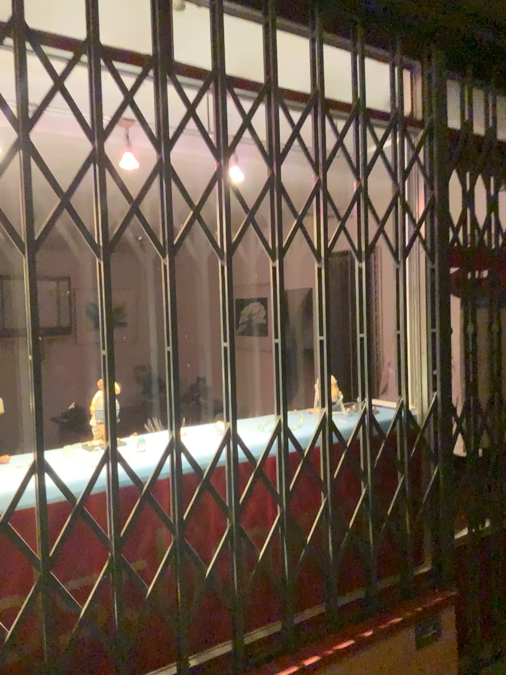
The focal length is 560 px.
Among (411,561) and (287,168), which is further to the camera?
(287,168)

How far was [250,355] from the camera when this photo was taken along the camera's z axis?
13.8 feet

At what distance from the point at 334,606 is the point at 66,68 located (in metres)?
1.57

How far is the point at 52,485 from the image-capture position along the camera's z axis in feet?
4.00

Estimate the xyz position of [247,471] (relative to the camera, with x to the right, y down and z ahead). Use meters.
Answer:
(-0.01, 0.36, 1.44)

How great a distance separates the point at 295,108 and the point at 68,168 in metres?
0.79

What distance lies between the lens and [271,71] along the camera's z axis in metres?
1.56

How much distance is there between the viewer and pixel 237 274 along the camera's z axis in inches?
165

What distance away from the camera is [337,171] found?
2.56 meters

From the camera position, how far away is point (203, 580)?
4.57 feet

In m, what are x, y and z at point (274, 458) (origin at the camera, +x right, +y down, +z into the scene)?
(0.06, 0.35, 1.51)

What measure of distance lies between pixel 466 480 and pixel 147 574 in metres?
1.14

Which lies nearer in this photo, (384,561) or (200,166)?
(384,561)

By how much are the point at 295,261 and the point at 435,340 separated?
6.49 ft

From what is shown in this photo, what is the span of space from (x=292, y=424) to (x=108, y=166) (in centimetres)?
91

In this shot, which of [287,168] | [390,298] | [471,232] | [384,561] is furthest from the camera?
[390,298]

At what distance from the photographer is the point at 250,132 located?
4.87ft

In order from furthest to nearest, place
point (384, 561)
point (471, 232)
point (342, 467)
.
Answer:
1. point (471, 232)
2. point (384, 561)
3. point (342, 467)

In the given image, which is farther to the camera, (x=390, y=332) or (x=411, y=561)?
(x=390, y=332)

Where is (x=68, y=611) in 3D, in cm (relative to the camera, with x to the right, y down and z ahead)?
(-39, 61, 121)

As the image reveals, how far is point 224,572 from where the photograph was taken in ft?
4.69

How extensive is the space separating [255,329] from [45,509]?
3.13 meters

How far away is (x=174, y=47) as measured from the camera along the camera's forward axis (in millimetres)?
1466
